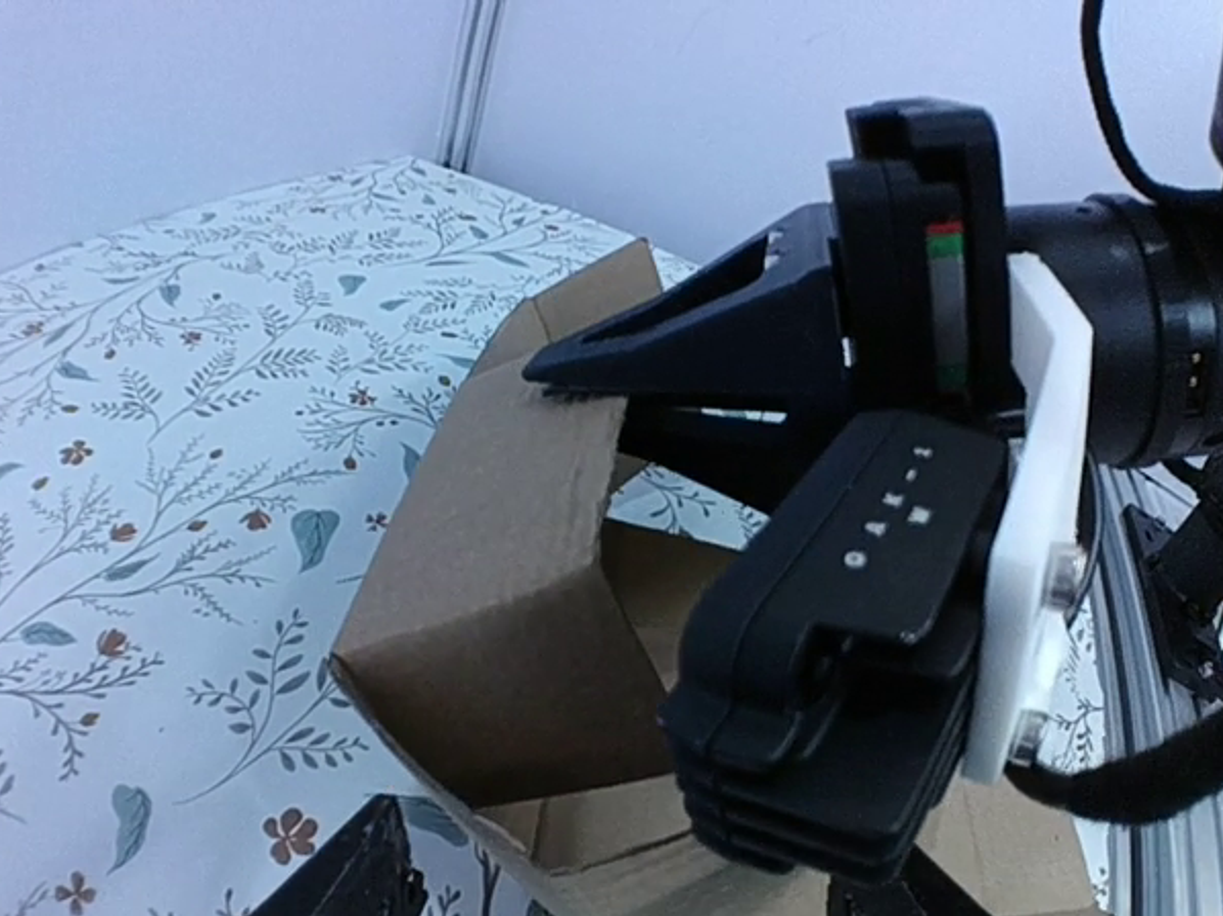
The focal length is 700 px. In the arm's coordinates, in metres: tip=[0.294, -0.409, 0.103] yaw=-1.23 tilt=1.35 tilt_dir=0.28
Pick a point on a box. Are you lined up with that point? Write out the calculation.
Box: pixel (508, 655)
Where the gripper would land if it went straight down: (619, 840)
Gap right in the picture ≈ -0.020 m
Gap up in the picture ≈ 0.027 m
Picture right, in the arm's axes = (cos(yaw), sin(yaw)) = (cos(-1.23), sin(-1.23)) = (0.334, -0.942)
Picture up, in the arm's axes = (-sin(yaw), cos(yaw)) = (0.942, 0.334)
Move = gap right × picture right + gap up × picture up = -0.020 × (0.334, -0.942) + 0.027 × (0.942, 0.334) = (0.019, 0.028) m
Goal = tip + move = (0.294, -0.409) + (0.019, 0.028) = (0.313, -0.381) m
Length of the move = √(0.019² + 0.028²) = 0.034 m
Lined up (within 0.02 m)? 0.034 ≥ 0.02, so no
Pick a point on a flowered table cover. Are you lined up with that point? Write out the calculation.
Flowered table cover: pixel (211, 387)
Where the gripper would land if it went straight down: (619, 840)
Gap right in the picture ≈ -0.182 m
Gap up in the picture ≈ 0.226 m
Picture right, in the arm's axes = (cos(yaw), sin(yaw)) = (cos(-1.23), sin(-1.23)) = (0.334, -0.942)
Picture up, in the arm's axes = (-sin(yaw), cos(yaw)) = (0.942, 0.334)
Move = gap right × picture right + gap up × picture up = -0.182 × (0.334, -0.942) + 0.226 × (0.942, 0.334) = (0.152, 0.247) m
Goal = tip + move = (0.294, -0.409) + (0.152, 0.247) = (0.446, -0.162) m
Length of the move = √(0.152² + 0.247²) = 0.290 m
Lined up (within 0.02 m)? 0.290 ≥ 0.02, so no
